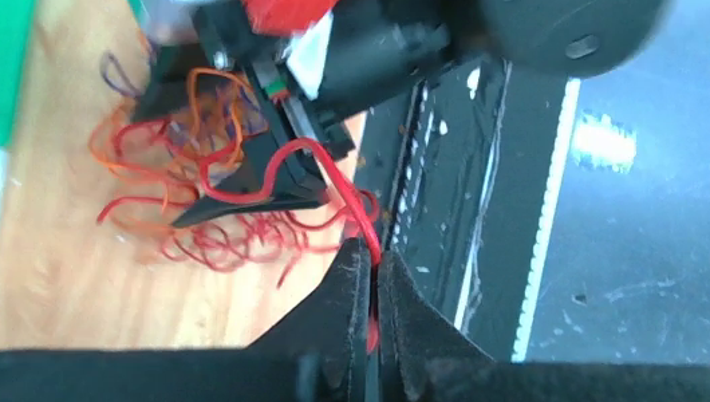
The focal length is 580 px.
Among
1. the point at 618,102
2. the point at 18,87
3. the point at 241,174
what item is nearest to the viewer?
the point at 241,174

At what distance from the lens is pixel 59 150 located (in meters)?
0.350

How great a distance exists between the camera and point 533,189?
445 millimetres

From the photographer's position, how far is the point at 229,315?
387 millimetres

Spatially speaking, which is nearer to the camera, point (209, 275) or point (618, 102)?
point (209, 275)

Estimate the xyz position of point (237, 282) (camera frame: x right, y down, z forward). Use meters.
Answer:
(-0.077, 0.053, 0.387)

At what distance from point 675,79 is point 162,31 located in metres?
0.463

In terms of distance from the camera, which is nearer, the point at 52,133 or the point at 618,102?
the point at 52,133

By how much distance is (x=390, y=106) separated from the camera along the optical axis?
1.371 feet

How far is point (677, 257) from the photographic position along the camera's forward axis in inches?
19.41

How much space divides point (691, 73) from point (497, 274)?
9.93 inches

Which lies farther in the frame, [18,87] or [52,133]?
[52,133]

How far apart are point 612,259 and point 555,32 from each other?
1.186 ft

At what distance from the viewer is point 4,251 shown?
0.345m

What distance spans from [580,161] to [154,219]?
12.70 inches

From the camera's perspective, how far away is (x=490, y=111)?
1.420ft

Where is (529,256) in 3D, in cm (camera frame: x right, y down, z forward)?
(13.7, 4.3, 44.8)

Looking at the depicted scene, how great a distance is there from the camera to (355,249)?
0.135m

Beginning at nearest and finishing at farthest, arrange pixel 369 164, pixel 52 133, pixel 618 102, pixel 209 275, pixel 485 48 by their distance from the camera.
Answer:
pixel 485 48 → pixel 52 133 → pixel 209 275 → pixel 369 164 → pixel 618 102

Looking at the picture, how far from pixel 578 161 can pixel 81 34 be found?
0.366 m

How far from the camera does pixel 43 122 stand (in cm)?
34.6

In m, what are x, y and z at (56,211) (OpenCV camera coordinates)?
(-0.179, 0.006, 0.352)

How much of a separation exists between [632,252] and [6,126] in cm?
45.9
